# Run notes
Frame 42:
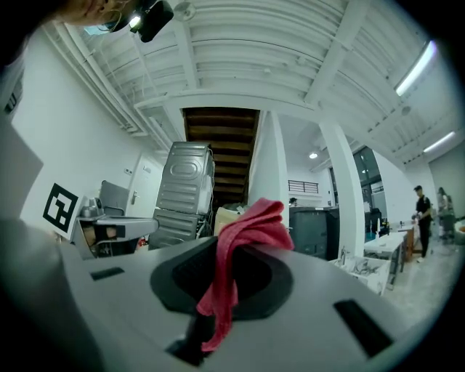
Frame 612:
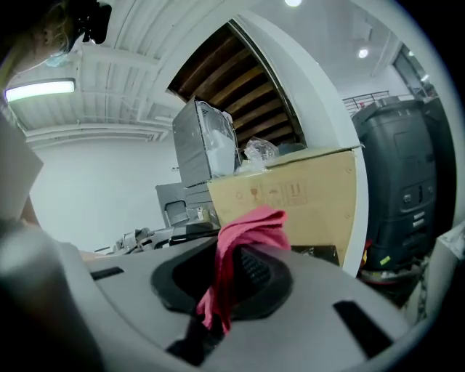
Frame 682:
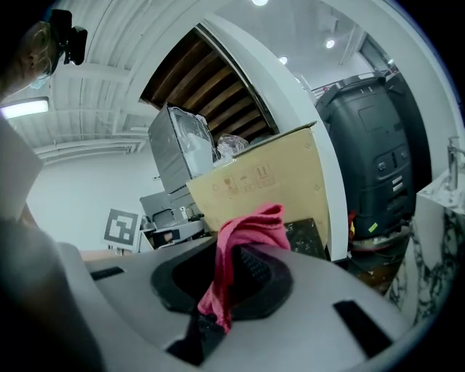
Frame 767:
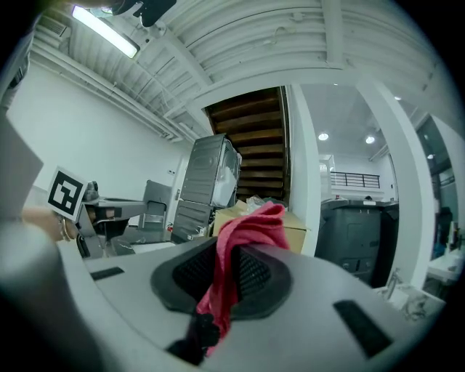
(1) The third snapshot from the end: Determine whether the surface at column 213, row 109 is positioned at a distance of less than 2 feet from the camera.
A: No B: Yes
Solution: A
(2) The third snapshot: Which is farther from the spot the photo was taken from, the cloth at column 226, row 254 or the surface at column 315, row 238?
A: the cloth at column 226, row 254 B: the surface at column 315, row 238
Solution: B
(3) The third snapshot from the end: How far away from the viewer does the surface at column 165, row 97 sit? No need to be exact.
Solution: 4 feet
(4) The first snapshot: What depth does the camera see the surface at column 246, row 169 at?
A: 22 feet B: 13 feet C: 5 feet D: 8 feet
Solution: D
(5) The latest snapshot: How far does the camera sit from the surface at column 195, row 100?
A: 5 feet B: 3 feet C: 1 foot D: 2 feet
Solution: A
